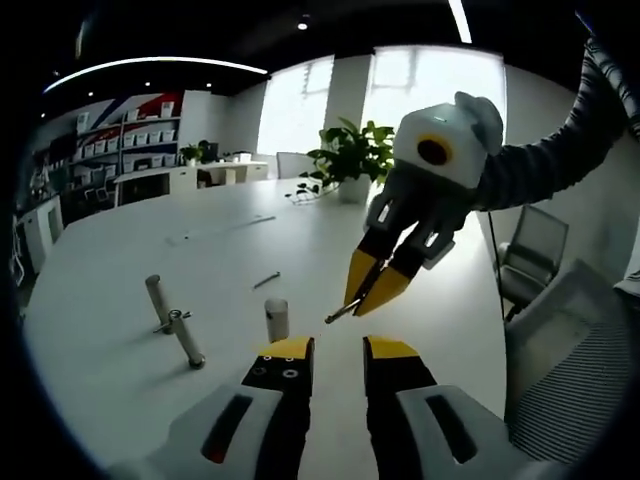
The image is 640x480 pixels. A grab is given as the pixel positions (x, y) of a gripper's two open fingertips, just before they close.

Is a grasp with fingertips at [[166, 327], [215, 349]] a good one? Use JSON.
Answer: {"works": true}

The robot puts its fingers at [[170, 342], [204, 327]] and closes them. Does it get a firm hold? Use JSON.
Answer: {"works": true}

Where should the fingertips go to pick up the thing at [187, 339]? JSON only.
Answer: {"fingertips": [[169, 333], [209, 345]]}

